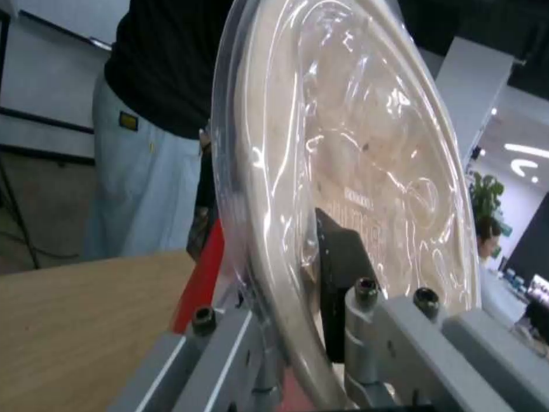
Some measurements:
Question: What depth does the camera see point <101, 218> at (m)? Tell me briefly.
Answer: The depth at point <101, 218> is 0.807 metres.

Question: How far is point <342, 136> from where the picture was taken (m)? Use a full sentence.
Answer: Seen from the camera, point <342, 136> lies at a depth of 0.197 metres.

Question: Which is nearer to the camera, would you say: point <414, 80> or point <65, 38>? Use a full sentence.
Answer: Between point <414, 80> and point <65, 38>, the one that comes first in depth is point <414, 80>.

